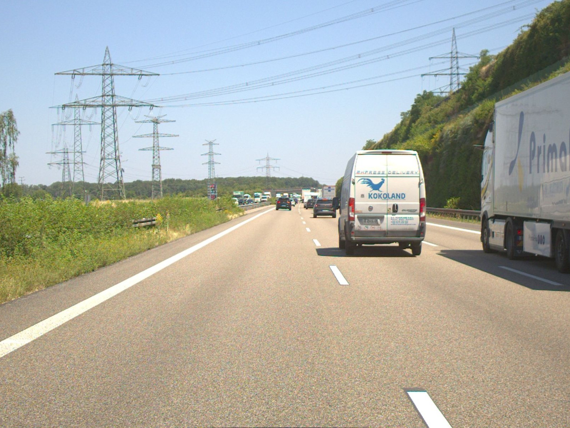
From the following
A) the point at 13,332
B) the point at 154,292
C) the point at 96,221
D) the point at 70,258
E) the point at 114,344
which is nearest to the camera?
the point at 114,344

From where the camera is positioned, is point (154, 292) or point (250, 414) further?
point (154, 292)

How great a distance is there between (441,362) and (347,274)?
41.1 ft

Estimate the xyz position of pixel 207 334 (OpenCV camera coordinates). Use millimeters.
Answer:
(-861, 1322, 13572)

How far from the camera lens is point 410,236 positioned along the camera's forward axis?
30070 millimetres

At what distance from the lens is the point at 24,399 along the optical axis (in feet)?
30.4

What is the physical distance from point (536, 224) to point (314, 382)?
19501 mm

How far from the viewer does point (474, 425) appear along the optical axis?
8.25 meters

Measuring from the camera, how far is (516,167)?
31.0 m

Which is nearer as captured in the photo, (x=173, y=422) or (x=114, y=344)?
(x=173, y=422)

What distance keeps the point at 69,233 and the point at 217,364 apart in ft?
57.0

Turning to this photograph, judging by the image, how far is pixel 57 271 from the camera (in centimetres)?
2143

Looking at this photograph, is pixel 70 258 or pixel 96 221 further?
pixel 96 221

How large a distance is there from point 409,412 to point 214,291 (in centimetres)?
1105

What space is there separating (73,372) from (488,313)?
7.16 metres

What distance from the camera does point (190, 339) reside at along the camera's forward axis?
43.0ft

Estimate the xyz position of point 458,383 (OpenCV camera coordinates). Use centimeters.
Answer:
(143, 139, 1004)

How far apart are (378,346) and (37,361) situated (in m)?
3.50

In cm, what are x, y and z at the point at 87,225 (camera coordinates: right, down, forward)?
(-500, 29, 3089)

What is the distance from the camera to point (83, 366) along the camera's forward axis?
11007 millimetres

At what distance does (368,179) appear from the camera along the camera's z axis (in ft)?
98.5

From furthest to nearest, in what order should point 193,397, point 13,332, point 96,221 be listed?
point 96,221, point 13,332, point 193,397

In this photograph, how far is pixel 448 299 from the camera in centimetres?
1819
